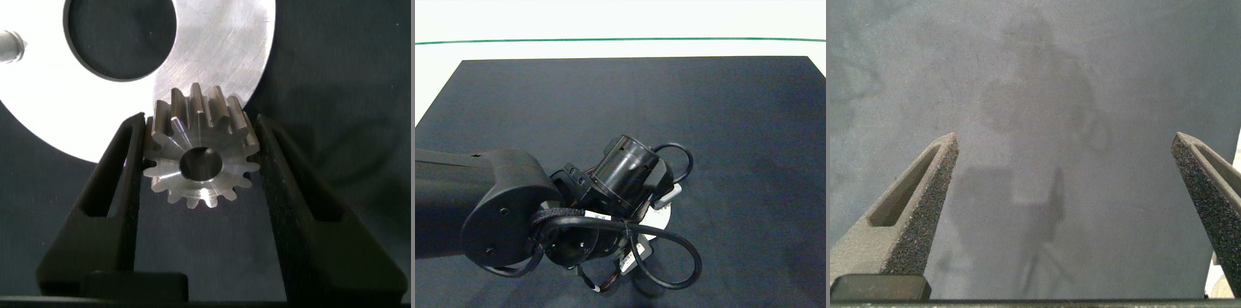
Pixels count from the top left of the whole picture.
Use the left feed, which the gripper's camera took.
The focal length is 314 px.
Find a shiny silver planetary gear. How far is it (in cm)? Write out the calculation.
Pixel: (200, 162)
Edge pixels: (146, 145), (258, 145)
Apparent size = 258 - 146 = 112 px
Actual size ~ 3.9 cm
Depth = focal length * actual size / apparent size = 314 * 3.9 / 112 = 10.9 cm
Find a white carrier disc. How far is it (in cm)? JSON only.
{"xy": [221, 39], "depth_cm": 13.7}
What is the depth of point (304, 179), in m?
0.09
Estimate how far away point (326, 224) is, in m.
0.07
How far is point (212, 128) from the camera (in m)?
0.10
